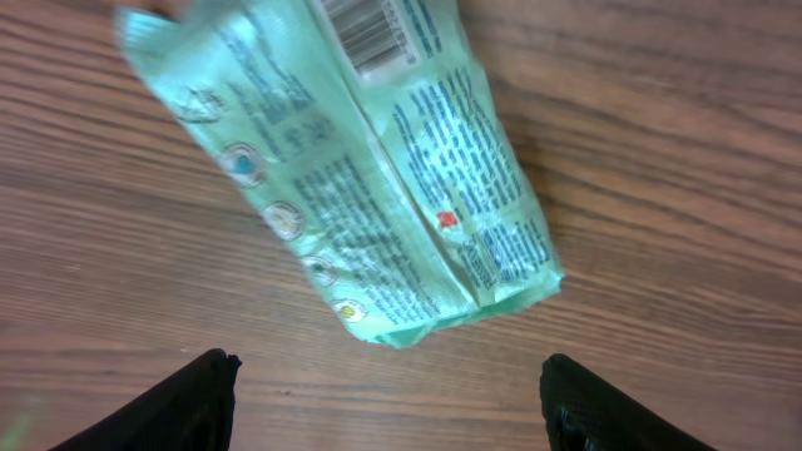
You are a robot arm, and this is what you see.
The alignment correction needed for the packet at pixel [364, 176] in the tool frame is 9 mm left and 37 mm up.
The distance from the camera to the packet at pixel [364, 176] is 109 mm.
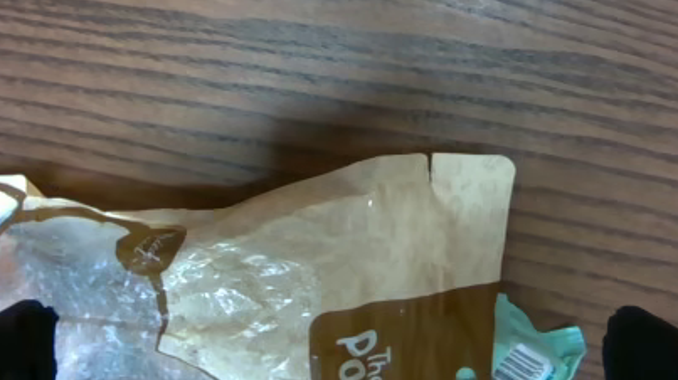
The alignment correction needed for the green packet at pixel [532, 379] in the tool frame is 65 mm right and 84 mm down.
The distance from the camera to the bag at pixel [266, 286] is 157 mm.
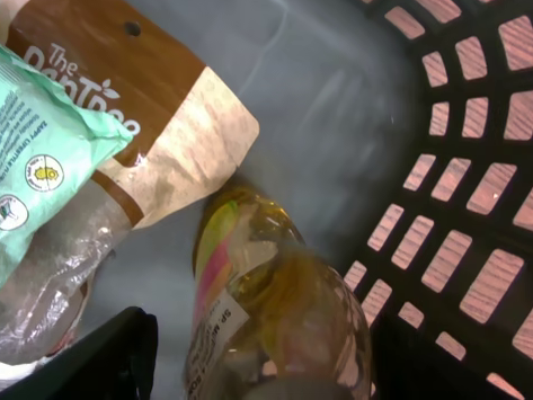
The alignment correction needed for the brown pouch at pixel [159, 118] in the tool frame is 42 mm left and 34 mm up.
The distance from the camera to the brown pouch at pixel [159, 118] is 155 mm.
